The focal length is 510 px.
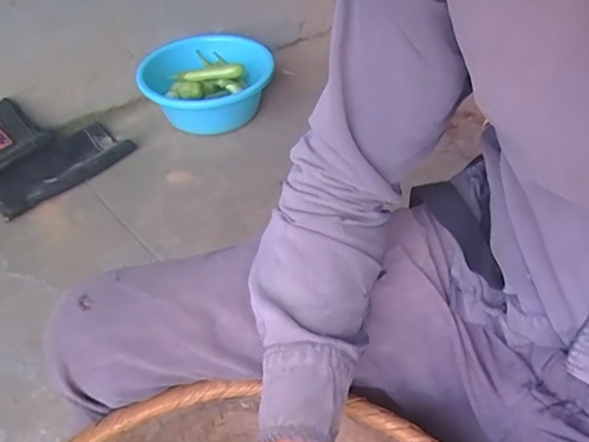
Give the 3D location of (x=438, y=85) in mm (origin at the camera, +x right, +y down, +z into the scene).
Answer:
(94, -88, 331)

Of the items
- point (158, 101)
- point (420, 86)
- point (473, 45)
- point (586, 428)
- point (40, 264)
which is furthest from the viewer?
point (158, 101)

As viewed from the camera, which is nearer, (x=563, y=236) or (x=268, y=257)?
(x=563, y=236)

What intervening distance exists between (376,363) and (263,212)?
2.610 ft

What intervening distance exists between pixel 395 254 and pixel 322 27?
1.645m

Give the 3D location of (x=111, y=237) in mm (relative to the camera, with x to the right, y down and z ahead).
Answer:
(-397, 35, 1111)

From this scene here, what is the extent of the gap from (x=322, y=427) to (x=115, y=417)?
0.187 metres

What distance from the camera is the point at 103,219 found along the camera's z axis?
114.8 cm

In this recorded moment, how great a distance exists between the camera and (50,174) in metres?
1.222

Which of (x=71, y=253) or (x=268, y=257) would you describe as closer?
(x=268, y=257)

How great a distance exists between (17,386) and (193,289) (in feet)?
2.229

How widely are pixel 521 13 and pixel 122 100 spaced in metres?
1.530

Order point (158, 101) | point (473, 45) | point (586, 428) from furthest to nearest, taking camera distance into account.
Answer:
point (158, 101), point (586, 428), point (473, 45)

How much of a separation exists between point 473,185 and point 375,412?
22.9 centimetres

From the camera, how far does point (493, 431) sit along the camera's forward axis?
42.0 centimetres

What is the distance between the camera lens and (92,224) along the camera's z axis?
1136mm

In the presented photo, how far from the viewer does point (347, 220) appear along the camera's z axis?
1.289ft

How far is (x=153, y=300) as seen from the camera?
39.6 cm

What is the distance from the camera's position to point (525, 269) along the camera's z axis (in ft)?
1.175

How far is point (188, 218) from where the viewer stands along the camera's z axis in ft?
3.832

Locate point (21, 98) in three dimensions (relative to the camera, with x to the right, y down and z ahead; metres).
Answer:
(-0.663, -0.298, 1.240)

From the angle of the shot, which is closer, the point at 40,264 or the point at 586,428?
the point at 586,428

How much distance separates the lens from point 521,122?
0.876 feet
